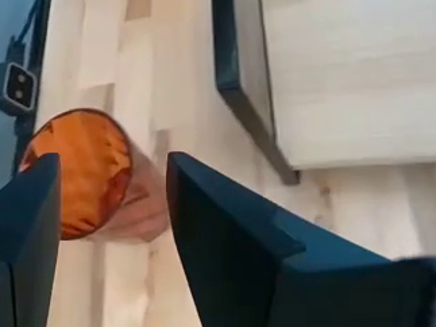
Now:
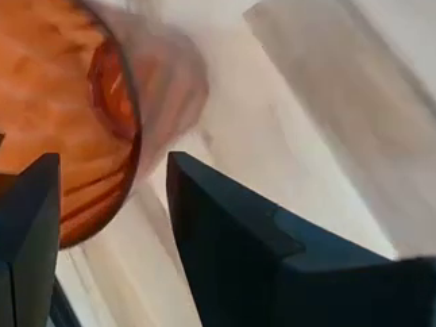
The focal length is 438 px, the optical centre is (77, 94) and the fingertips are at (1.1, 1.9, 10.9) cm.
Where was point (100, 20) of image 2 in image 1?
[130, 155]
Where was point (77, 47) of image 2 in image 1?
[113, 161]
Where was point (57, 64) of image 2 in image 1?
[98, 162]
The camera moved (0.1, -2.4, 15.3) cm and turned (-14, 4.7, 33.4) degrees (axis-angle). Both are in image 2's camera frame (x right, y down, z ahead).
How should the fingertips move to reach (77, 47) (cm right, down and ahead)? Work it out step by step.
In image 1: (113, 161)
Lens distortion: small
With the camera's turn undone = (113, 161) rotated by (14, -4.7, -33.4) degrees = (79, 39)
Parallax in y = 39 − 47 = -8 px, too small to triangulate
Depth ≈ 22.6 cm
Right of the camera = (x − centre x) × depth ÷ focal length = (77 − 77) × 22.6 ÷ 438 = 0.0 cm
Down from the camera = (y − centre y) × depth ÷ focal length = (47 − 94) × 22.6 ÷ 438 = -2.4 cm
Offset = (right, down, depth) − fingertips = (0.0, -2.4, 22.6) − (1.1, 1.9, 10.9) = (-1.1, -4.3, 11.7) cm
Between the fingers? no
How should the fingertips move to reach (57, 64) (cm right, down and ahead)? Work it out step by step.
In image 1: (98, 162)
Lens distortion: small
With the camera's turn undone = (98, 162) rotated by (14, -4.7, -33.4) degrees = (67, 48)
Parallax in y = 48 − 64 = -16 px
Pixels from centre = 48 − 94 = -46 px
Depth = (focal length × move down − pixels from centre × move ahead) ÷ parallax = (438 × (-2.4) − (-46) × 15.3) ÷ (-16) = (-1051.2 − (-703.8)) ÷ (-16) = -347.4 ÷ (-16) = 21.7 cm
Right of the camera = (x − centre x) × depth ÷ focal length = (57 − 77) × 21.7 ÷ 438 = -1.0 cm
Down from the camera = (y − centre y) × depth ÷ focal length = (64 − 94) × 21.7 ÷ 438 = -1.5 cm
Offset = (right, down, depth) − fingertips = (-1.0, -1.5, 21.7) − (1.1, 1.9, 10.9) = (-2.1, -3.4, 10.8) cm
Between the fingers? no
